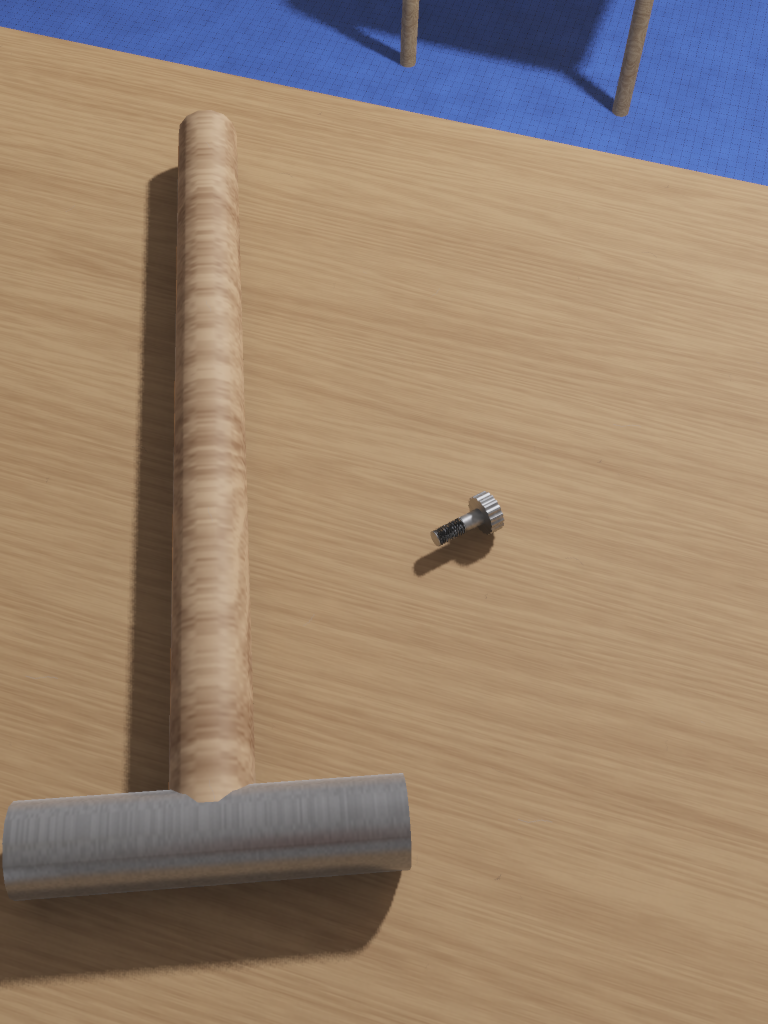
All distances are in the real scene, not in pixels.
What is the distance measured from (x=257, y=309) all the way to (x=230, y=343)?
46mm

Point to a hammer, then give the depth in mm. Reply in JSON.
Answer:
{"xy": [208, 637], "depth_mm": 364}

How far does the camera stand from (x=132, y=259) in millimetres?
495

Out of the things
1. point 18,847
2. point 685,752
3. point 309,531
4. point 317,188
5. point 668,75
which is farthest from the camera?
point 668,75

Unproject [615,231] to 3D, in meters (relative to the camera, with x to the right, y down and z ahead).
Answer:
(0.098, -0.119, 0.513)

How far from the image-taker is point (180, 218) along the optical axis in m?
0.481

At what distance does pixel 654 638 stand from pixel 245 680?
13.5cm

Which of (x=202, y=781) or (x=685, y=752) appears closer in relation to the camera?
(x=202, y=781)

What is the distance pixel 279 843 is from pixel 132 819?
41mm

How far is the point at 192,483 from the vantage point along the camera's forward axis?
0.399 meters

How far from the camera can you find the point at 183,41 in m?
2.134

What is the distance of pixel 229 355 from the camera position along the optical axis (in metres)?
0.435

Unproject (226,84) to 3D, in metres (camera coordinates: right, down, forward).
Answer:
(-0.073, -0.199, 0.564)

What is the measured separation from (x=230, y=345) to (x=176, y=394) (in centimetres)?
2.8

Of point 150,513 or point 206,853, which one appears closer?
point 206,853

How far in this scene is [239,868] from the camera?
330mm

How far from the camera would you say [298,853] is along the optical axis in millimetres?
330

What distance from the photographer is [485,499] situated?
0.411 meters
